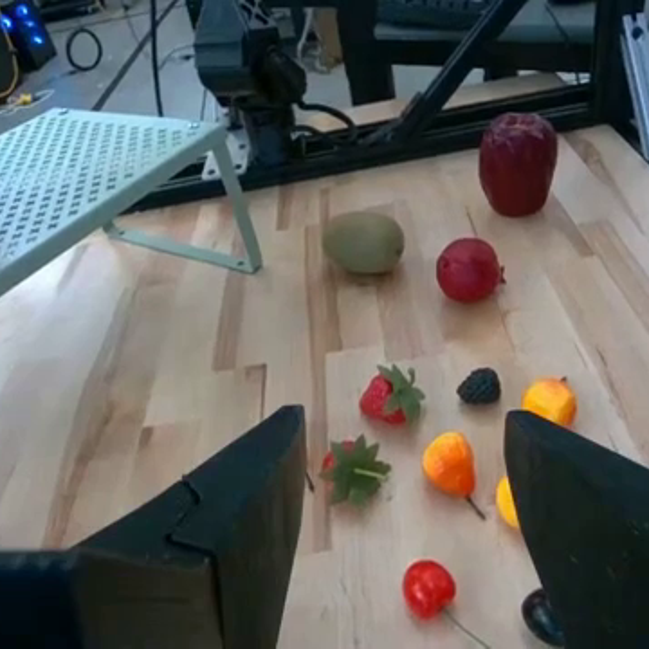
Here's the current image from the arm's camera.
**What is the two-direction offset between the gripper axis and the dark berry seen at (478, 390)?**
right 6.7 centimetres; down 10.4 centimetres

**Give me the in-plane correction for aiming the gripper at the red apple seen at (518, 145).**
right 12.3 centimetres; up 3.5 centimetres

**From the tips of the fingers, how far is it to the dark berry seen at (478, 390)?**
26.3 centimetres

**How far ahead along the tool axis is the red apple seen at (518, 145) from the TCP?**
40.4 centimetres

